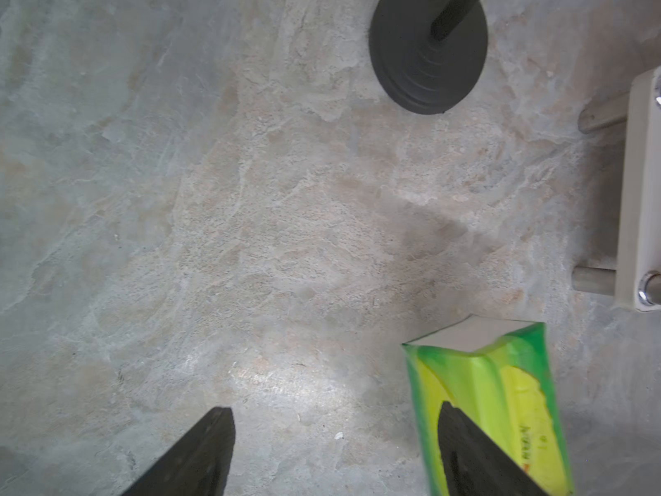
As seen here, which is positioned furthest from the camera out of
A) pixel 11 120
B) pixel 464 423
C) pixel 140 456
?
pixel 140 456

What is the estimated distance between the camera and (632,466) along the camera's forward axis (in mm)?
334

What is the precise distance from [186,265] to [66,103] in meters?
0.146

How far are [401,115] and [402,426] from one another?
294mm

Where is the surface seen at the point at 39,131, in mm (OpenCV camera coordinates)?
(-225, -85, 224)

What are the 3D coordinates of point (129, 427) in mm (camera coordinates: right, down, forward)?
(-178, 150, 244)

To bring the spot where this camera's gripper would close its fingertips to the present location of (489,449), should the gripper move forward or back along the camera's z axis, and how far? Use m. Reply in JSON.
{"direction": "back", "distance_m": 0.027}

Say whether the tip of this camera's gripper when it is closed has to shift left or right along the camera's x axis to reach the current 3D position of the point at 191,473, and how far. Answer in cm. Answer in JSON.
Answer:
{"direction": "left", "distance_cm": 3.7}

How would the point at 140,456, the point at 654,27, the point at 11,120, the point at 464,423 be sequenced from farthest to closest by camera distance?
the point at 654,27 > the point at 140,456 > the point at 11,120 > the point at 464,423

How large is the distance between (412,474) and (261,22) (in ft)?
1.427

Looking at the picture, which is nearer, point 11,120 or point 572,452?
point 11,120

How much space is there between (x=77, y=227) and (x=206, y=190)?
10.4 centimetres

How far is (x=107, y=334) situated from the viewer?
0.780 feet

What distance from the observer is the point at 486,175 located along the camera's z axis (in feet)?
0.922

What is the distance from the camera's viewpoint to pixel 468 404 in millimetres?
158

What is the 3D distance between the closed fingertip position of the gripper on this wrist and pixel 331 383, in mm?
190

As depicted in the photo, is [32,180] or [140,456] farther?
[140,456]

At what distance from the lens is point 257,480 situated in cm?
26.2

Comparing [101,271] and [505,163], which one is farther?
[505,163]

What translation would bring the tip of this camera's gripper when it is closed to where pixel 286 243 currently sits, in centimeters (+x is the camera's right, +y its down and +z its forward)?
(-4.3, -5.8, 16.3)

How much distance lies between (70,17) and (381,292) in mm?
326

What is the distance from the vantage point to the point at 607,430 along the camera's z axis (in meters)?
0.325

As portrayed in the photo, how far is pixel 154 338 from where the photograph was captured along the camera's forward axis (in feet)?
0.799

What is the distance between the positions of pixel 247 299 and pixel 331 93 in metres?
0.190

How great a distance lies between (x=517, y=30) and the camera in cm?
27.5

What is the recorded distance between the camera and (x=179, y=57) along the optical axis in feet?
0.773

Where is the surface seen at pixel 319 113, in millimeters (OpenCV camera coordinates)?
(-10, -112, 254)
